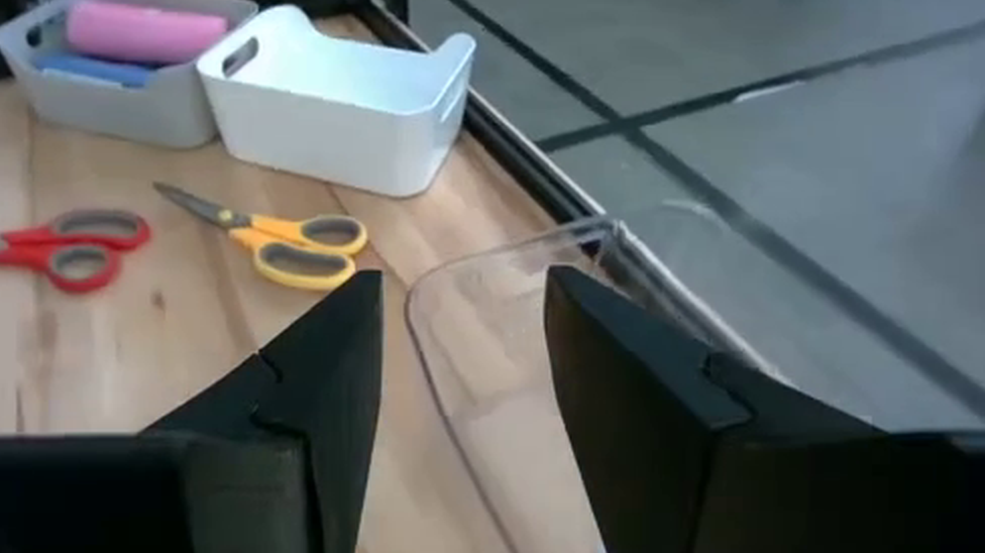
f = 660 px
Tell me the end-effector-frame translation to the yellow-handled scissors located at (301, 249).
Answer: 3.5 in left, 5.3 in down and 12.3 in forward
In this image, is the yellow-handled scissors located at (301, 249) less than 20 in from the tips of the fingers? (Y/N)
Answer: Y
